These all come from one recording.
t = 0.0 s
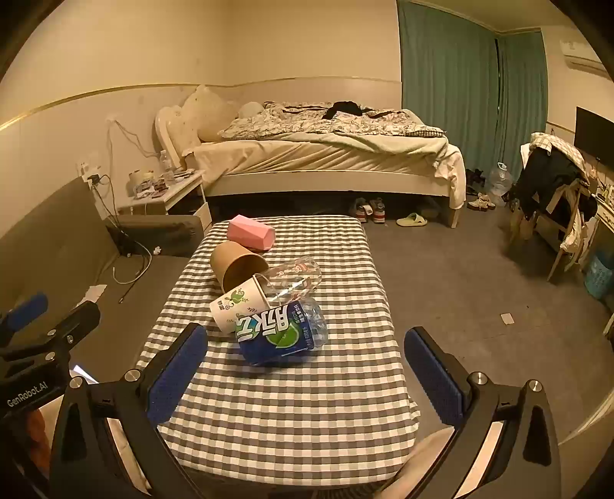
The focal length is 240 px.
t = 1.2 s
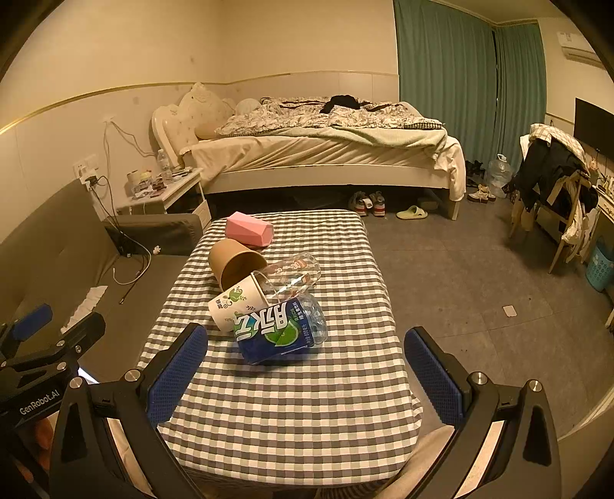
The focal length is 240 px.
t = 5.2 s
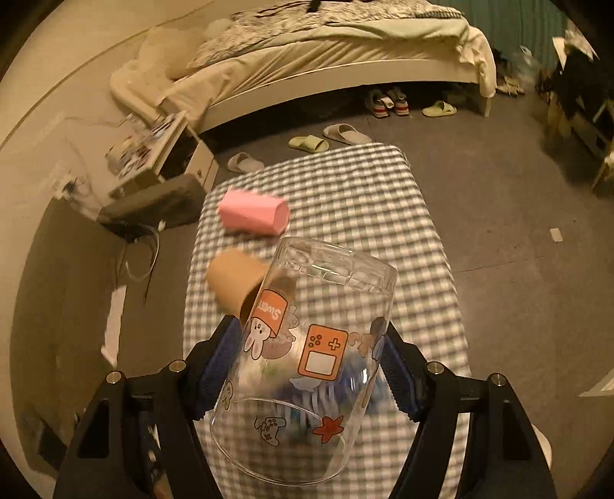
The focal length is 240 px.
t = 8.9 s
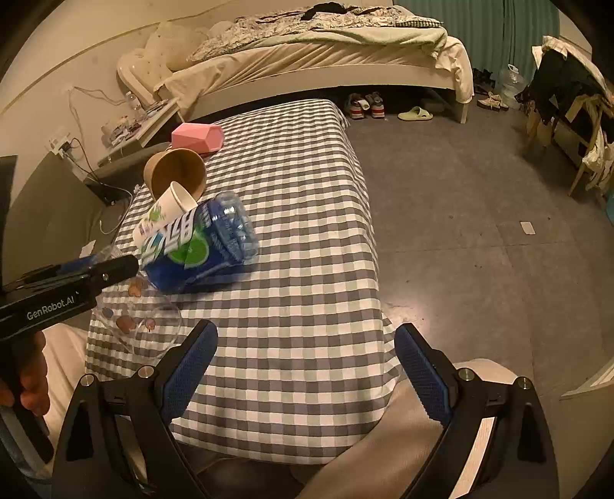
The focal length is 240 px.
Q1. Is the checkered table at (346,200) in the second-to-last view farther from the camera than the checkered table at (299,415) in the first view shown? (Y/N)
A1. Y

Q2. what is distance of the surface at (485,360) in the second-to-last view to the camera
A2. 57.0 centimetres

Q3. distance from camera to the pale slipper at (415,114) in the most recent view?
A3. 119.1 centimetres

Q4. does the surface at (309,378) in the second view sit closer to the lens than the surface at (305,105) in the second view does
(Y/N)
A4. Y

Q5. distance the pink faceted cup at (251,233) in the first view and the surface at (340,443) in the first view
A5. 41.2 centimetres

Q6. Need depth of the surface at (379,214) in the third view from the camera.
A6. 32.8 centimetres

